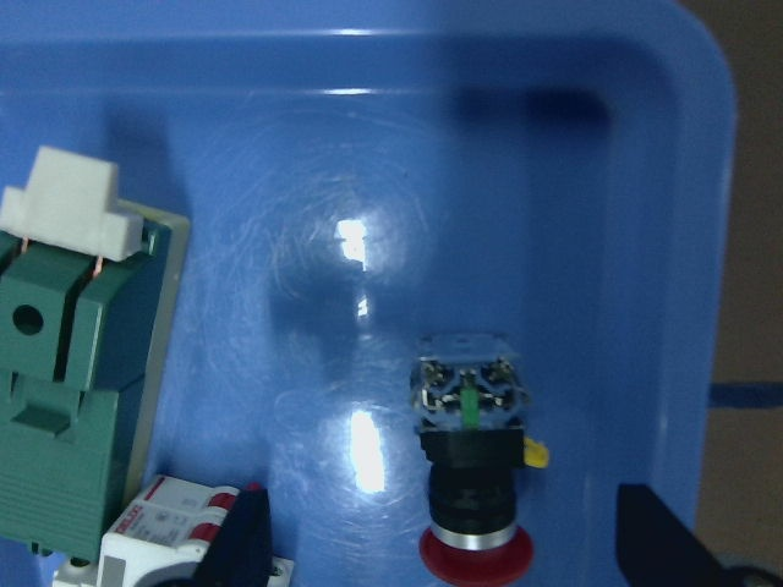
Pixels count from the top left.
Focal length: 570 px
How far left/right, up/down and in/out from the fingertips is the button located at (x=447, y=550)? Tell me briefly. 0.003m right, 0.017m down and 0.002m forward, gripper frame.
